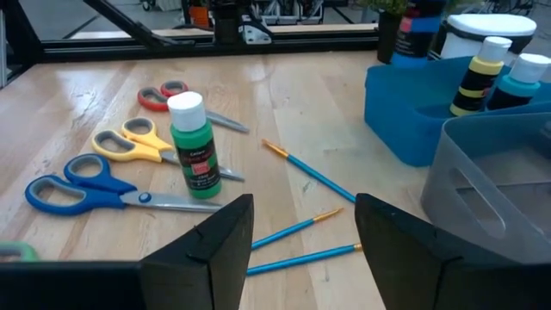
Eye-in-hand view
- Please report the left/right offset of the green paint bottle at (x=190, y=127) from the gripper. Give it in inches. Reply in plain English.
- Approximately 3.1 inches to the left.
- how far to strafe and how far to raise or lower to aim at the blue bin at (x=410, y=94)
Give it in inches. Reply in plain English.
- Correction is 6.7 inches to the right and 0.1 inches up.
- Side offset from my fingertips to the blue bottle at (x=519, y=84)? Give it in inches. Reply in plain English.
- Approximately 9.5 inches to the right.
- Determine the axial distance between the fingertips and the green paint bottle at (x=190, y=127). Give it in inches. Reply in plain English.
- Still 4.6 inches.
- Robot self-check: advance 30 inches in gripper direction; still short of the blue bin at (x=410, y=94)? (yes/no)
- no
